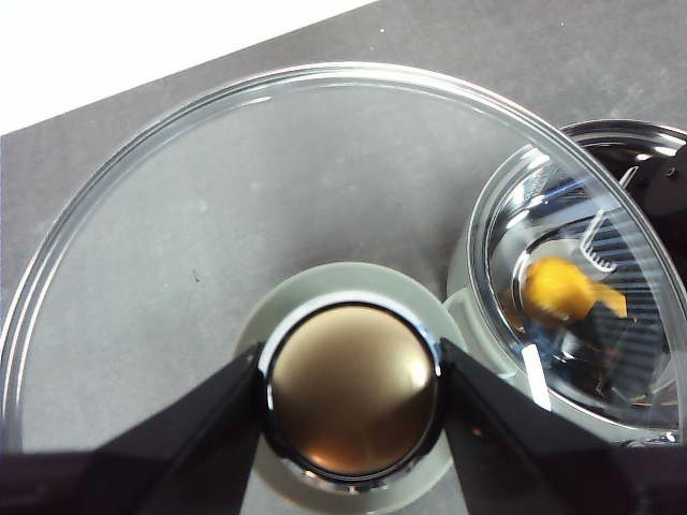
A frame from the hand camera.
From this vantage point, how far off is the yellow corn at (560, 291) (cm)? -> Estimated at 40.6 centimeters.
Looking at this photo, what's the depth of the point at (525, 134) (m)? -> Maybe 0.173 meters.
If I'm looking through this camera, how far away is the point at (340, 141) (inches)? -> Maybe 22.8 inches.
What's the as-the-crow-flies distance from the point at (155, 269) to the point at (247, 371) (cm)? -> I get 47.6 centimeters.
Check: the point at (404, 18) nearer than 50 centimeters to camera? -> No.
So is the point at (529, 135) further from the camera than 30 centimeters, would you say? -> No.
